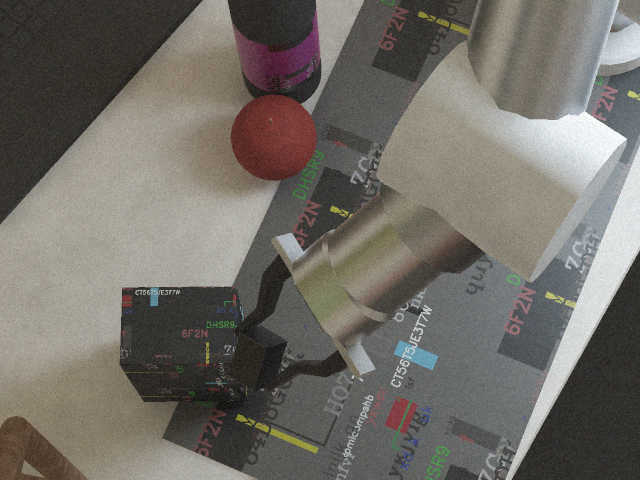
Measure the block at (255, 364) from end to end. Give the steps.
Physical span ≈ 4.4 cm
Endpoints: (248, 387), (266, 328)
Apparent span = √((266 − 248)² + (387 − 328)²) = 62 px
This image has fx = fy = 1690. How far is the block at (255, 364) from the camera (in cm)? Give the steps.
Depth = focal length × physical span / apparent span = 1690 × 4.4 / 62 = 119.9 cm
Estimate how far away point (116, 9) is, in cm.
163.5
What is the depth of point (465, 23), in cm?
162.9
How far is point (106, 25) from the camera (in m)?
1.630
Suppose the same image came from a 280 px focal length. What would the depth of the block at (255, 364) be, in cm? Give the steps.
Depth = focal length × physical span / apparent span = 280 × 4.4 / 62 = 19.9 cm
